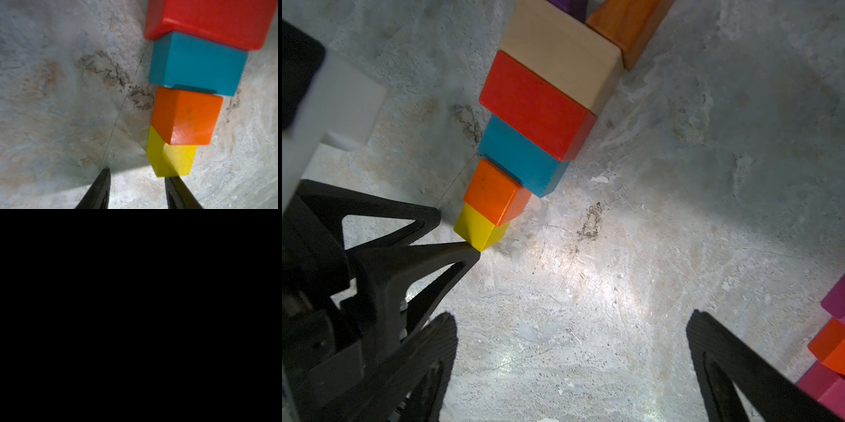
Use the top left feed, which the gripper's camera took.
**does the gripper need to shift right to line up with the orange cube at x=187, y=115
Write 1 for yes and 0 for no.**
1

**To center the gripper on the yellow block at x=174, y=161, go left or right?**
From what I can see, right.

